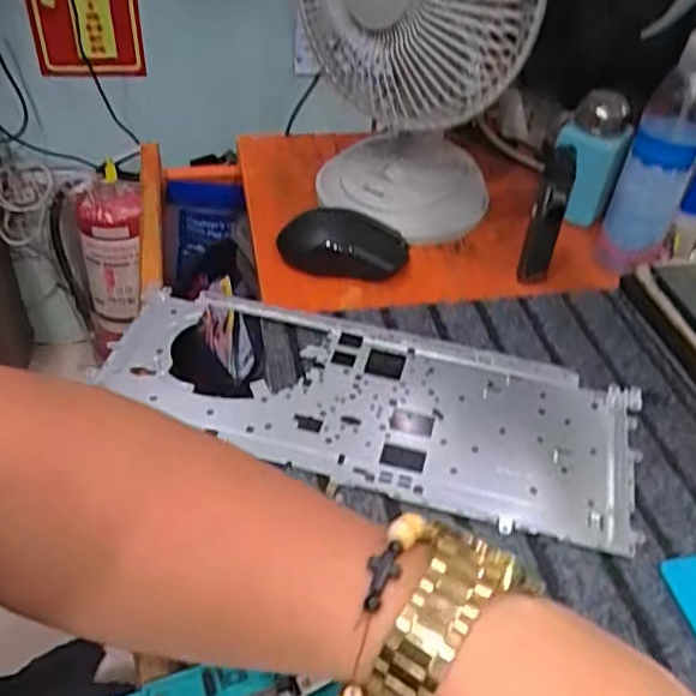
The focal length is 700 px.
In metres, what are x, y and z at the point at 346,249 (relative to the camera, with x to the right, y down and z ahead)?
(-0.001, -0.077, 0.539)

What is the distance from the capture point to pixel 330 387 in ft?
1.487

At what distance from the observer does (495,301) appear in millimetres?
534

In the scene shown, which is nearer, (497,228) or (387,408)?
(387,408)

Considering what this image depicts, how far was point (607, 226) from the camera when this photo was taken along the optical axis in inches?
22.87

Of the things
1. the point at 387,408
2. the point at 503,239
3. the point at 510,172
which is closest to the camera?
the point at 387,408

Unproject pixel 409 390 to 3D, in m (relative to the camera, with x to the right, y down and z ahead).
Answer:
(0.040, 0.028, 0.454)

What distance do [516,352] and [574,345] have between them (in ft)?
0.148

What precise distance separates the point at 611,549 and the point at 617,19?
0.490m

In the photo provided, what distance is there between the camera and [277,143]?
0.731 metres

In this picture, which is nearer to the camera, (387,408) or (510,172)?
(387,408)

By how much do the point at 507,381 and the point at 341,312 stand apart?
5.10 inches

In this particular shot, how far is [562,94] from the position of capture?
0.720 m

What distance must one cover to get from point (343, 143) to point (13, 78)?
46.83 inches

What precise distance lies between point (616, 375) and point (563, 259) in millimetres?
129

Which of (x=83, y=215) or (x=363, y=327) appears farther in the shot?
(x=83, y=215)

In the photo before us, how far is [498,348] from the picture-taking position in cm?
49.3

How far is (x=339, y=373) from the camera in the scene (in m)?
0.464

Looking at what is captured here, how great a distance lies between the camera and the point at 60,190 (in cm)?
149.5

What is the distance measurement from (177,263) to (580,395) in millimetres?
496

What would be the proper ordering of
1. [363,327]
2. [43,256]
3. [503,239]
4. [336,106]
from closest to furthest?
1. [363,327]
2. [503,239]
3. [336,106]
4. [43,256]

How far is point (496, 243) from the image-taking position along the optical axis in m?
0.593

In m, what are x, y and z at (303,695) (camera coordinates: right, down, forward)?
(-0.020, 0.152, 0.305)
